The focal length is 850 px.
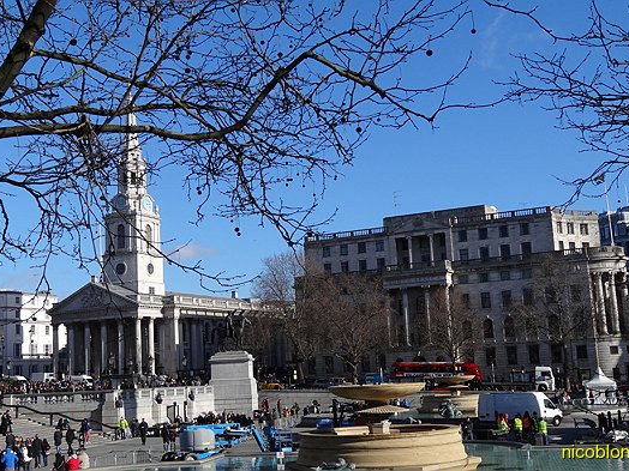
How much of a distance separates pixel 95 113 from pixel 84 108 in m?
0.09

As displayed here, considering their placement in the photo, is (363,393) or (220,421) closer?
(363,393)

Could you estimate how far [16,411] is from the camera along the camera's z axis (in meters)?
50.6

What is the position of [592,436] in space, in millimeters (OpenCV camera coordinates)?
(10330, 7509, 32290)

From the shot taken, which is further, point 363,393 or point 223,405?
point 223,405

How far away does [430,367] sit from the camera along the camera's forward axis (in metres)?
64.1

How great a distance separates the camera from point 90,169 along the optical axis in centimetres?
672

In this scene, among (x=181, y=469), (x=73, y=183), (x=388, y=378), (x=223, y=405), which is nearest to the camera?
(x=73, y=183)

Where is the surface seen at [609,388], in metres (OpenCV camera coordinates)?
(19.37, 10.11, 57.14)

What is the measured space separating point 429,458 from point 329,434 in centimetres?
227

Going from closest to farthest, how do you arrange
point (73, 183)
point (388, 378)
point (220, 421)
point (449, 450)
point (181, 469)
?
point (73, 183) < point (449, 450) < point (181, 469) < point (220, 421) < point (388, 378)

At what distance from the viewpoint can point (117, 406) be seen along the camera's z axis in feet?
162

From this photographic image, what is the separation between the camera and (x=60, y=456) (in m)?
30.1

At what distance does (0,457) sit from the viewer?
95.3 feet

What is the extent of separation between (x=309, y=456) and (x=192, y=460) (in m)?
15.5

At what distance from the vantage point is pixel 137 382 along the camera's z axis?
7410 cm

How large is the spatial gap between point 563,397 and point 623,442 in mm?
28889

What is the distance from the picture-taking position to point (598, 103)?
30.8ft

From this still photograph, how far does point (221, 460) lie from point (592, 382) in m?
34.4

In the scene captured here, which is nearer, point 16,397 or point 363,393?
point 363,393

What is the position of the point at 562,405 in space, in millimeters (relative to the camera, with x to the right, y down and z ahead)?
(14738, 10152, 51566)

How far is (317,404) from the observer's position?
201ft

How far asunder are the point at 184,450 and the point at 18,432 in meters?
17.8
